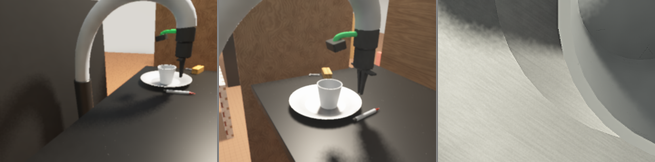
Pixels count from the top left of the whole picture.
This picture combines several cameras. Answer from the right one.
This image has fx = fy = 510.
For this image, is the camera closer to the spot at (x=537, y=76) or not, when compared with the spot at (x=611, y=91)? Yes or no?
Answer: No.
Need depth of the spot at (x=529, y=99) from the camera. (in centimeters) Leave out the unit.
Answer: 20.8
From the camera, how far is the plate at pixel (x=527, y=116)? (in centimeters) Leave out the unit.
Answer: 20.8
Tell me if the spot at (x=632, y=88) is farther away than the spot at (x=609, y=12). Yes or no?
Answer: No.
what's the real distance the plate at pixel (x=527, y=116) to the spot at (x=537, y=76)
(in centimeters) Leave out the unit.
Answer: 1.7
